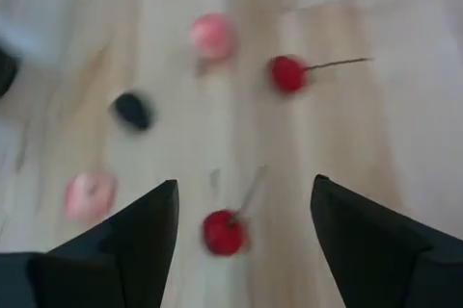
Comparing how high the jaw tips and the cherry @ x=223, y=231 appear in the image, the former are higher.
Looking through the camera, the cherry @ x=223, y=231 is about 16.0 centimeters away.
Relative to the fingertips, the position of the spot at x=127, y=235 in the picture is lower.
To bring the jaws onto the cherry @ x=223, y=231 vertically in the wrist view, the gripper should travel 4.5 centimeters down.
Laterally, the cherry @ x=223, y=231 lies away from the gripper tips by 0.5 centimeters left.
